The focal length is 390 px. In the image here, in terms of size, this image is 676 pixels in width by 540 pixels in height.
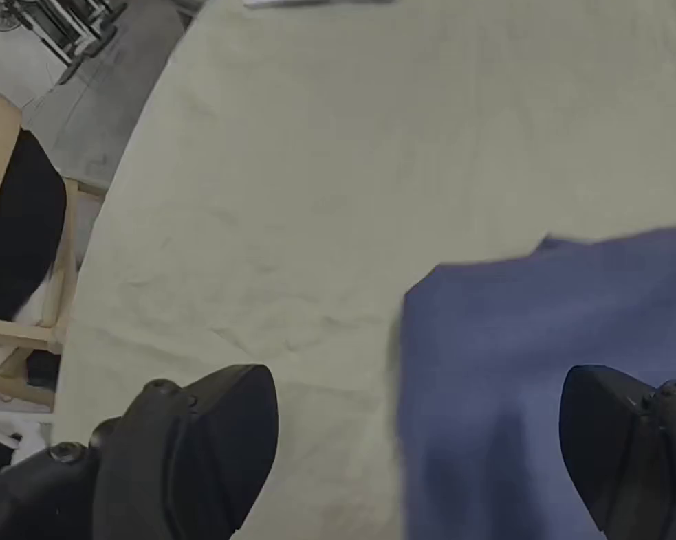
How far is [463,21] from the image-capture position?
0.258 meters

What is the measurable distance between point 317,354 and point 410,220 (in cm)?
9.5

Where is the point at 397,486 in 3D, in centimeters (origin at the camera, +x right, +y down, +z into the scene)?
(2.5, 11.0, 17.9)

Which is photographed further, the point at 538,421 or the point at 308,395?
the point at 308,395

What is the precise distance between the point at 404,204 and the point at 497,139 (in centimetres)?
7.2

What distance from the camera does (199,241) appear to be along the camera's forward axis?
0.947 ft

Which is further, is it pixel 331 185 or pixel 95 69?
pixel 95 69

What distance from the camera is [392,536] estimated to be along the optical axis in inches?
6.77

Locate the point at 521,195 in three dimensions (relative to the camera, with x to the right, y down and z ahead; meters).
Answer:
(0.103, -0.040, 0.200)

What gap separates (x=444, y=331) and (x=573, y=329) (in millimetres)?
62

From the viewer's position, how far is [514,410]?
6.17 inches

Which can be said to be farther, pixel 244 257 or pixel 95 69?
pixel 95 69

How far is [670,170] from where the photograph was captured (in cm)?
16.4

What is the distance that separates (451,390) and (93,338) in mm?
296

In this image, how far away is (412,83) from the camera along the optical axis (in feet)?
0.844

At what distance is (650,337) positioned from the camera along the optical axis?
14.0 cm

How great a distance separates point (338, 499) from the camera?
188 millimetres

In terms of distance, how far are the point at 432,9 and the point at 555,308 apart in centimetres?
27.1

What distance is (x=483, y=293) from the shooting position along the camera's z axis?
0.593 ft

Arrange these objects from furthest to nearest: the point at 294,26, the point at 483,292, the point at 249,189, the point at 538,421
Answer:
1. the point at 294,26
2. the point at 249,189
3. the point at 483,292
4. the point at 538,421

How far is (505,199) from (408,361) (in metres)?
0.106

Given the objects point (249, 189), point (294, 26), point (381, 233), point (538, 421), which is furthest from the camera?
point (294, 26)

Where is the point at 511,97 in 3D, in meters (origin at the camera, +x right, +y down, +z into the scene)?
(0.113, -0.113, 0.220)
